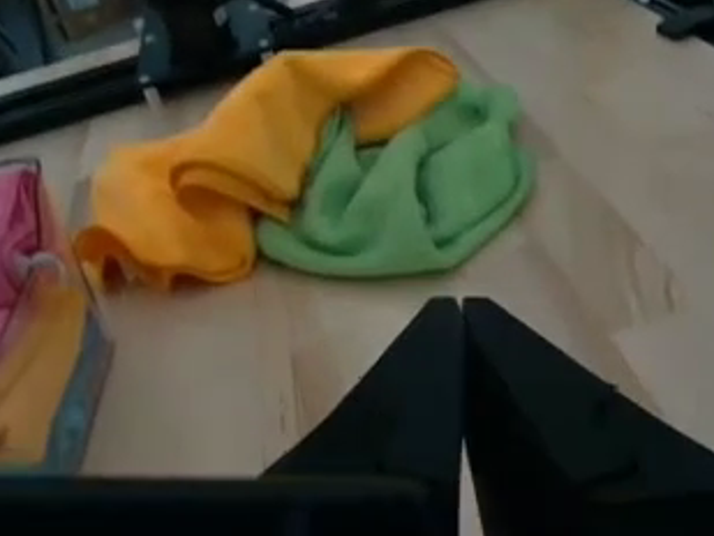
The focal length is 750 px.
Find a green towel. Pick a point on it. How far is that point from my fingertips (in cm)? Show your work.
Where the fingertips would meet: pixel (472, 340), depth ≈ 11.0 cm
Green towel: pixel (410, 199), depth ≈ 39.7 cm
Ahead = object depth − fingertip depth = 39.7 − 11.0 = 28.7 cm
Right of the fingertips ≈ -0.6 cm
Down from the fingertips ≈ -2.4 cm
Straight-line distance = √(ahead² + right² + down²) = √(28.7² + (-0.6)² + (-2.4)²) = 28.8 cm
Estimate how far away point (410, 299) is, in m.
0.39
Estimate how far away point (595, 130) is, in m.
0.48
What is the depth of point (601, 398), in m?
0.07
